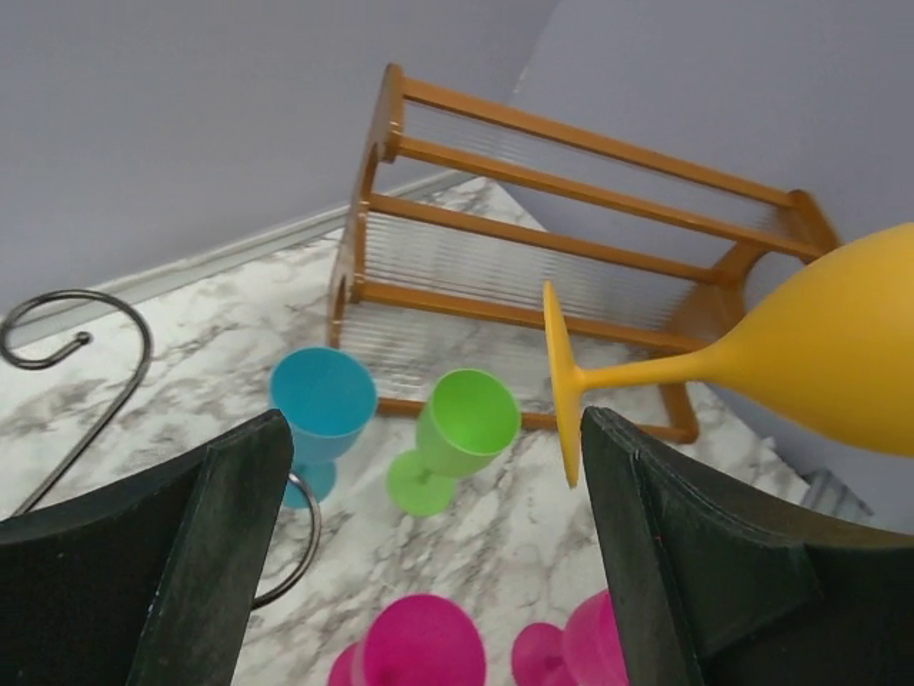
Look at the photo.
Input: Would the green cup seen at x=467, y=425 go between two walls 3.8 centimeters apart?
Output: No.
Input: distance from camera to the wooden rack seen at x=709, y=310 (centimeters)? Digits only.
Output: 72.6
